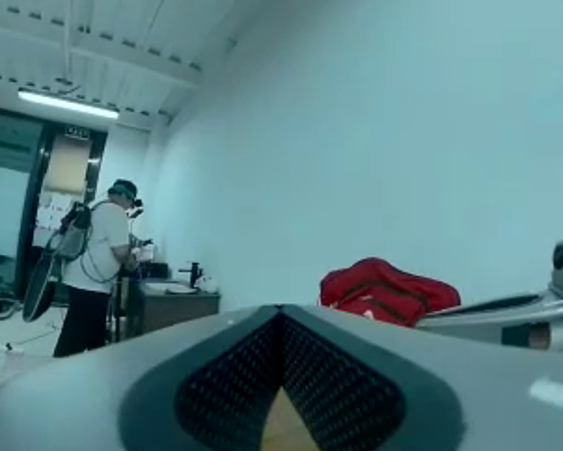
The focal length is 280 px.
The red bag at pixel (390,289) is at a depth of 0.7 m.
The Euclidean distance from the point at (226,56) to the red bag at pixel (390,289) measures 2.4 m.
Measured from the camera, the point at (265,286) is 1.4 m away.
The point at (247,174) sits 1.7 m from the camera.
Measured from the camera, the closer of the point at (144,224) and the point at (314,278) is the point at (314,278).
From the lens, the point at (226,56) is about 2.2 m away.
